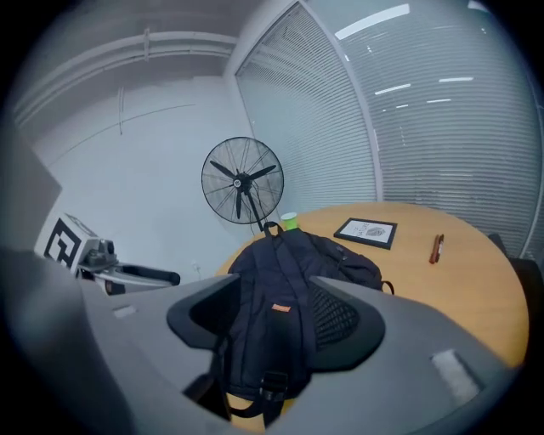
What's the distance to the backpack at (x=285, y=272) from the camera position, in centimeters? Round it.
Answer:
Estimated at 33 centimeters.
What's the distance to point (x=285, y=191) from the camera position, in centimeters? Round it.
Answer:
Estimated at 128 centimeters.
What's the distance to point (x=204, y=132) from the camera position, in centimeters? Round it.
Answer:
Estimated at 114 centimeters.
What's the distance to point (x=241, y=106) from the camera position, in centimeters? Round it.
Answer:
Estimated at 118 centimeters.
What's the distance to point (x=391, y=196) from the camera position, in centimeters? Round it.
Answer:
Estimated at 60 centimeters.
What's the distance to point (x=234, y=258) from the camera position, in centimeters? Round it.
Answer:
Estimated at 53 centimeters.
